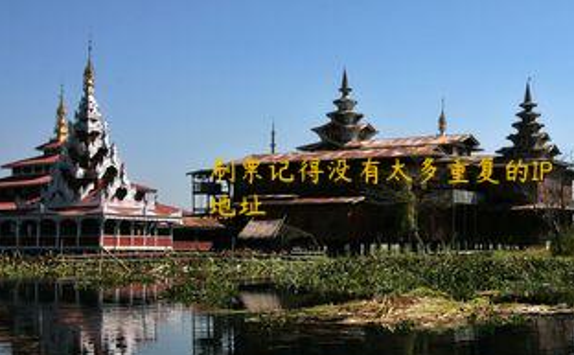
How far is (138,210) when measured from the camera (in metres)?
71.6

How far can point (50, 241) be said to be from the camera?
236 ft

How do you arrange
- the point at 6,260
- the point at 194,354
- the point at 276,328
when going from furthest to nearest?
1. the point at 6,260
2. the point at 276,328
3. the point at 194,354

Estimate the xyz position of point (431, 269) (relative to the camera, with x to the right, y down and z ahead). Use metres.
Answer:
(6.76, 4.32, 42.23)

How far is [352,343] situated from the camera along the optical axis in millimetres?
23592

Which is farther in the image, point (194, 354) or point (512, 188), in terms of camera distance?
point (512, 188)

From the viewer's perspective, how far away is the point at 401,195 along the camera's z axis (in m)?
62.1

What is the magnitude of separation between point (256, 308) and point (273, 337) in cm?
939

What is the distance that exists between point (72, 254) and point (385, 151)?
2445 centimetres

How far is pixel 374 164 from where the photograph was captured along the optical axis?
2685 inches

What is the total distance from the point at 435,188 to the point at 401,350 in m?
43.7

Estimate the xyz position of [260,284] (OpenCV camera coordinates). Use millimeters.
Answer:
(-1417, 5831, 50107)

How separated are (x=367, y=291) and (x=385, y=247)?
24.8 meters

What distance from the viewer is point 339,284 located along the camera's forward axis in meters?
43.0

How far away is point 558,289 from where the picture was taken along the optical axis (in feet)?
131

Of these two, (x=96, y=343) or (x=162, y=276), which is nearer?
(x=96, y=343)

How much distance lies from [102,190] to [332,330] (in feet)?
155

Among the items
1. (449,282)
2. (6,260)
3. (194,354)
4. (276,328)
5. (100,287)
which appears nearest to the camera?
(194,354)

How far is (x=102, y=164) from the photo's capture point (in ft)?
239

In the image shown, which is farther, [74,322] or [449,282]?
[449,282]

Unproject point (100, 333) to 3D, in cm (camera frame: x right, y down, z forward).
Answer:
(-544, 460, 2745)

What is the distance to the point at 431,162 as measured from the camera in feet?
210

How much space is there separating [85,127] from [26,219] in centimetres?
851
